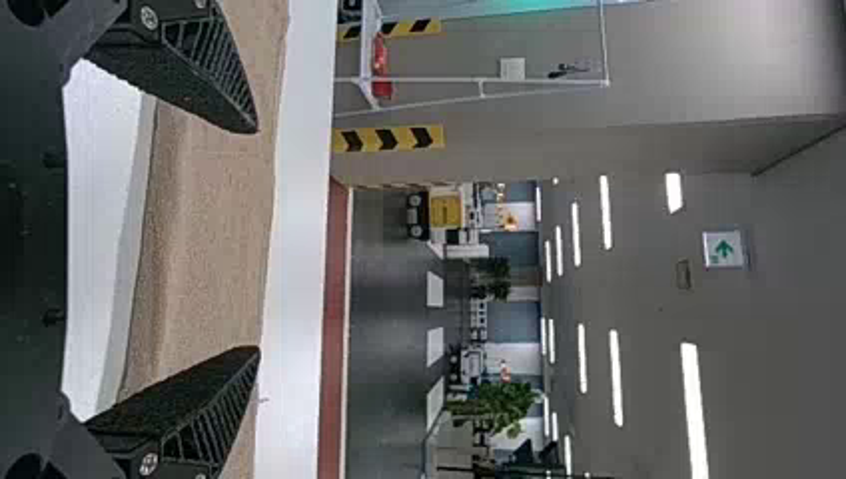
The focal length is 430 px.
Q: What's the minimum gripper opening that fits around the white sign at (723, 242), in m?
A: The real width of the white sign at (723, 242) is roughly 0.23 m.
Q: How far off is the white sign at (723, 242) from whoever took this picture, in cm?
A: The estimated depth of the white sign at (723, 242) from the camera is 280 cm.
